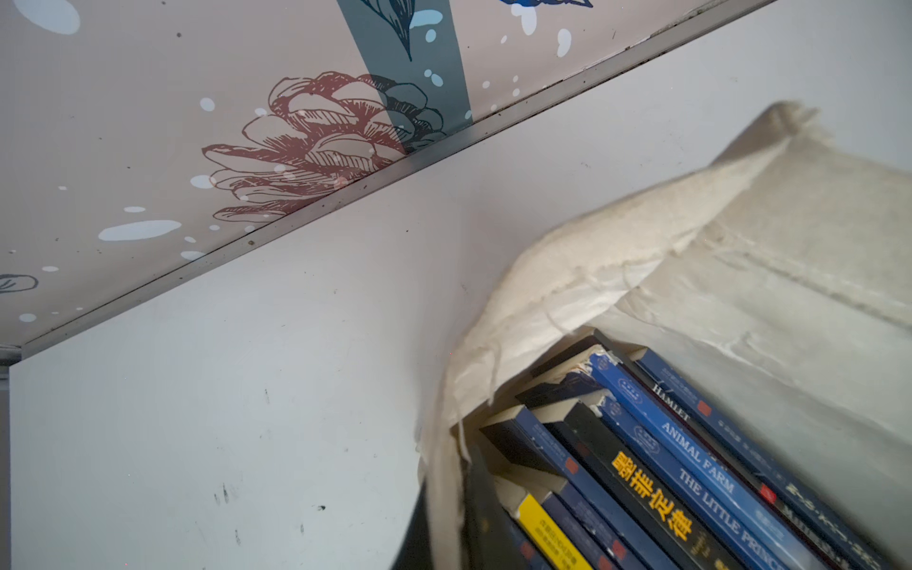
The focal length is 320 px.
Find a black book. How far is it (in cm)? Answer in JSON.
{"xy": [653, 505], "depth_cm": 13.9}
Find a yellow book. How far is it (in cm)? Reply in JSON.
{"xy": [517, 501], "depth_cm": 15.4}
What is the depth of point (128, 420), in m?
0.337
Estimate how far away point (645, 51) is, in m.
0.361
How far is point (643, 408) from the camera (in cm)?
14.9
